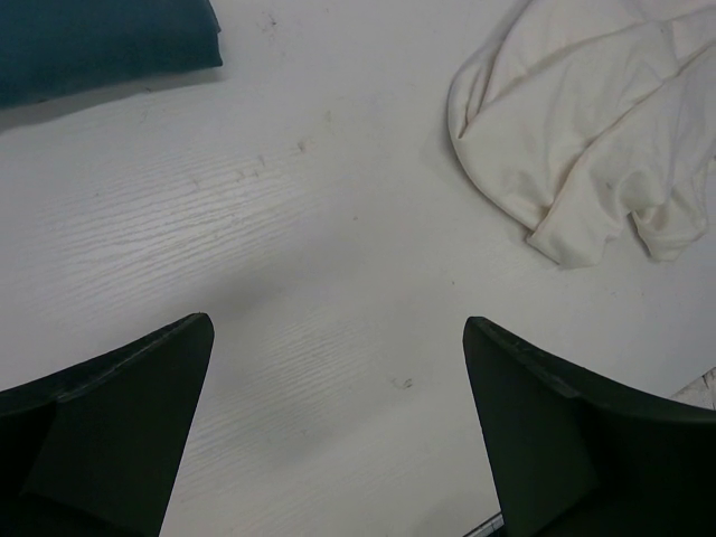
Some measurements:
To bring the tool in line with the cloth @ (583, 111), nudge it right.
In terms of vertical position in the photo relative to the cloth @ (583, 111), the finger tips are further down.
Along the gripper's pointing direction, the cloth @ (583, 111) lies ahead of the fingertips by 23.9cm.
